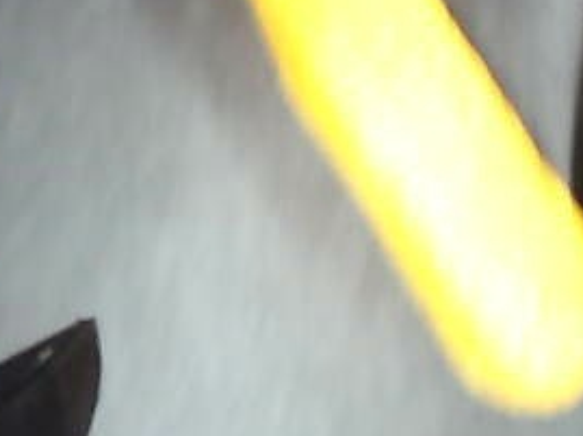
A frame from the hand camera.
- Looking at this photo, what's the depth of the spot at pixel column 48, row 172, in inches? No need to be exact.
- ~9 in
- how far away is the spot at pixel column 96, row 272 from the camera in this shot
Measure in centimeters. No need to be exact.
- ~24 cm
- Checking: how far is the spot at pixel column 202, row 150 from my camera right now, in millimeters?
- ~240 mm
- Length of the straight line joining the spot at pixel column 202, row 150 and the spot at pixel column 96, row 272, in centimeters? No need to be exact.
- ~4 cm
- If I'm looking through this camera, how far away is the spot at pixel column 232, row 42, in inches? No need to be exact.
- ~9 in
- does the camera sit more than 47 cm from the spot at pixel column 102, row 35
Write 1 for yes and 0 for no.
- 0
